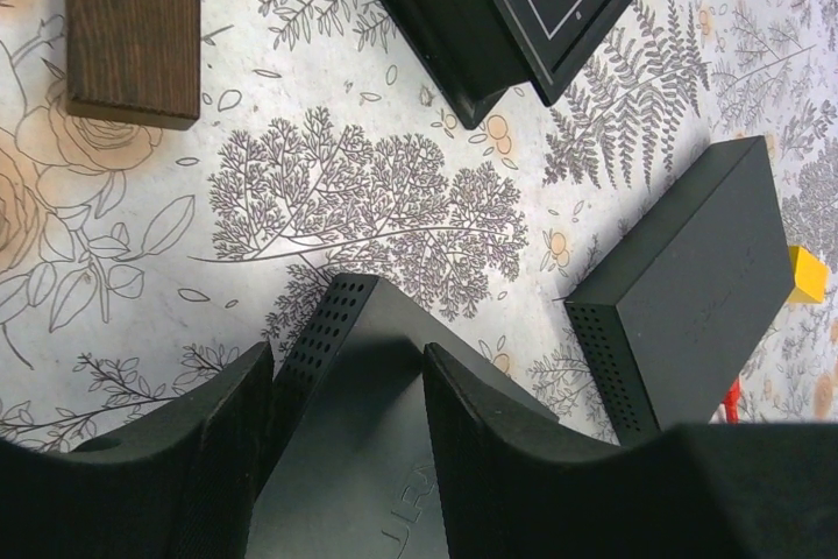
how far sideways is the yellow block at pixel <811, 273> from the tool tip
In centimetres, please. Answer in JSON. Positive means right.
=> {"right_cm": 28.9}
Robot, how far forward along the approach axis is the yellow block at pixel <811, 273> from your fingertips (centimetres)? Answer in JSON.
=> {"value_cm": 12.5}
